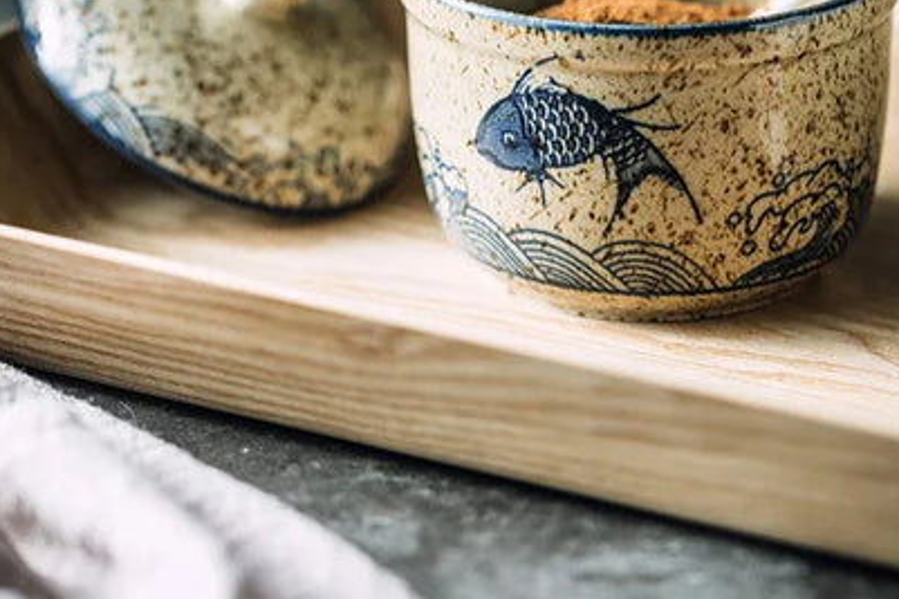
| the small ceramic pot at column 640, row 99 observed depth (centimetres) | 54.3 |
| real distance the ceramic lid at column 211, row 52 to the small ceramic pot at column 640, row 99 (centimetres) | 12.2 |
| the ceramic lid at column 211, row 52 camera depth (centimetres) | 62.2 |
